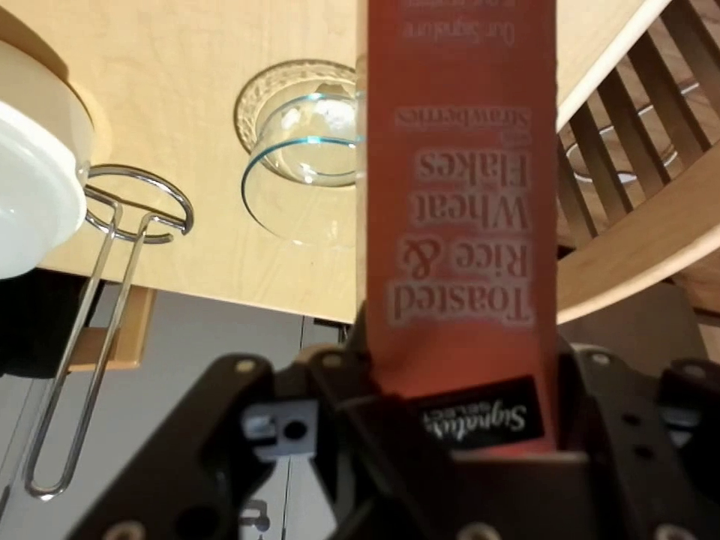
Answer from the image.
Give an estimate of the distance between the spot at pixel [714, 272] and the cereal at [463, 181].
I get 99.3 in.
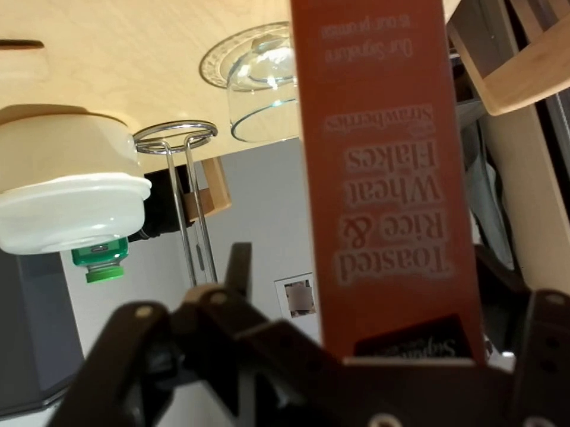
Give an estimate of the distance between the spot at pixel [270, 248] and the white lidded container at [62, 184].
I get 70.6 in.
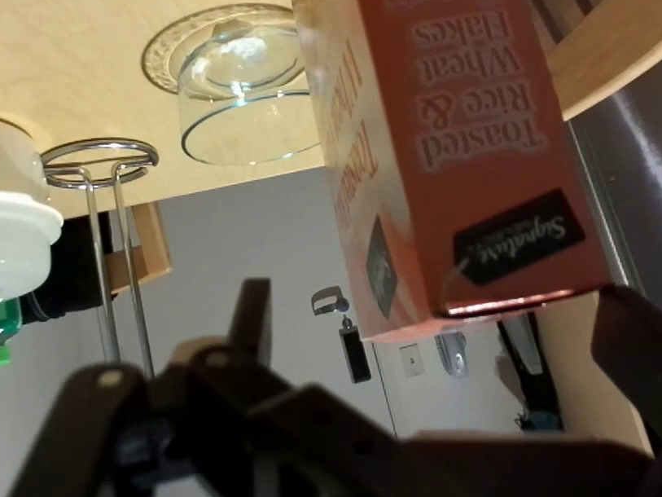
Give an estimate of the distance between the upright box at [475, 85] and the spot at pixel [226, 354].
I get 3.9 in.
